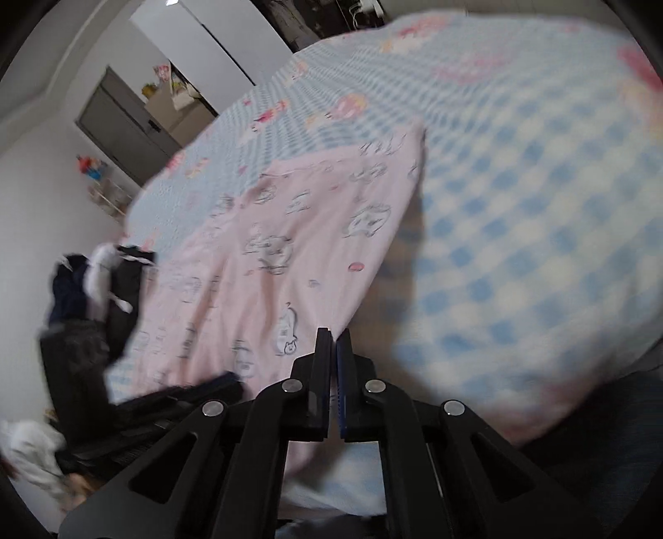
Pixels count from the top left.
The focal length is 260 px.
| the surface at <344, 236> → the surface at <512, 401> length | 16.1 centimeters. |
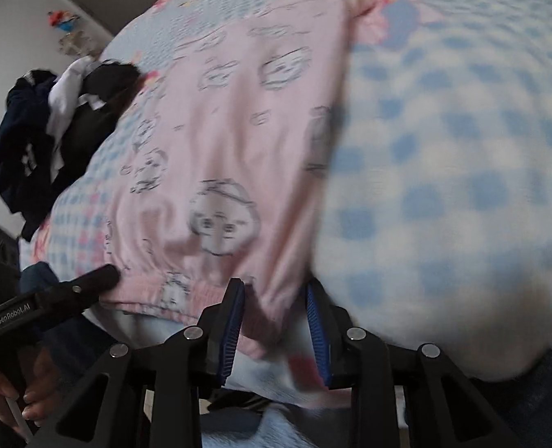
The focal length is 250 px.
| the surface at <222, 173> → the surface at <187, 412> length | 11.1 centimeters. |
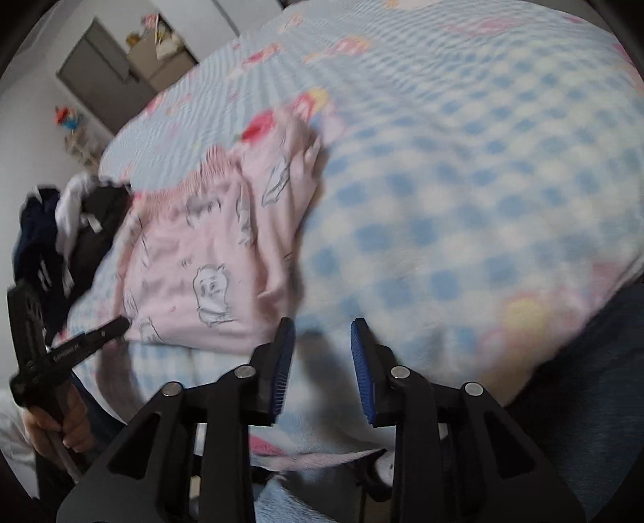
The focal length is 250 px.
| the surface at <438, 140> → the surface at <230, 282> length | 16.0 centimeters. |
